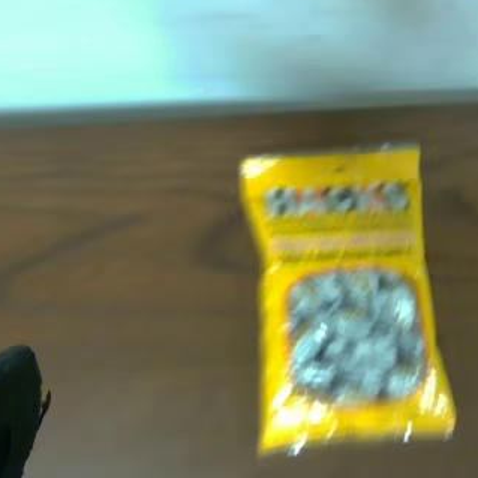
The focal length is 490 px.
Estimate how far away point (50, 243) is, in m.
0.299
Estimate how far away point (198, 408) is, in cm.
28.1
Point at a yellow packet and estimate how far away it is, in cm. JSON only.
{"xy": [354, 382], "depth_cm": 27.0}
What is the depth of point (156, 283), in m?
0.298
